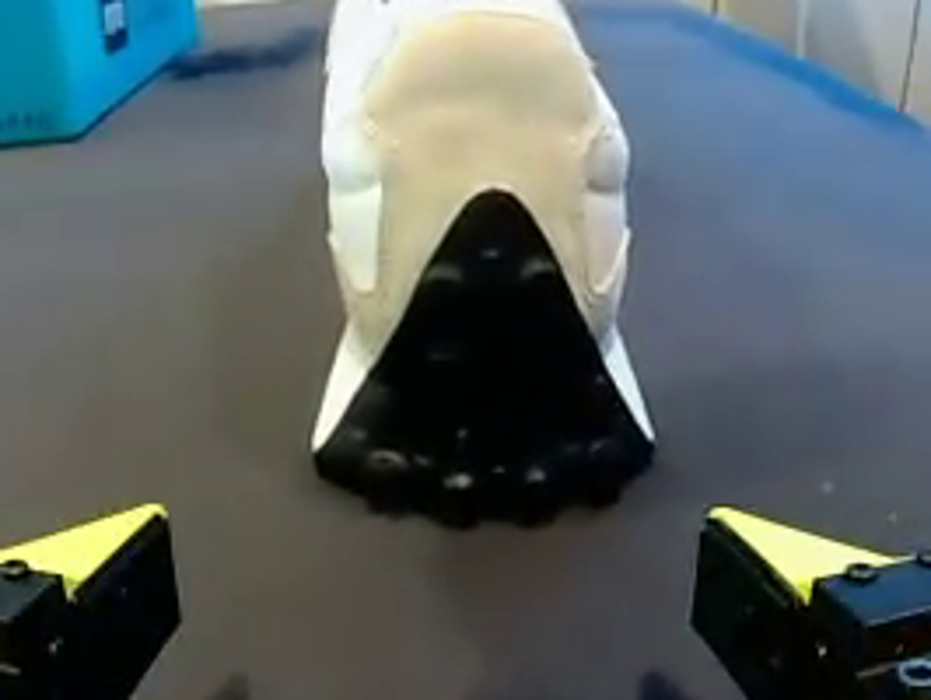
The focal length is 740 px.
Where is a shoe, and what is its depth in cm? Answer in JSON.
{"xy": [484, 397], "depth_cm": 16.8}
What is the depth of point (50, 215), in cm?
36.3
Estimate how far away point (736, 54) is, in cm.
68.8
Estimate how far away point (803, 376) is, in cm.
22.7
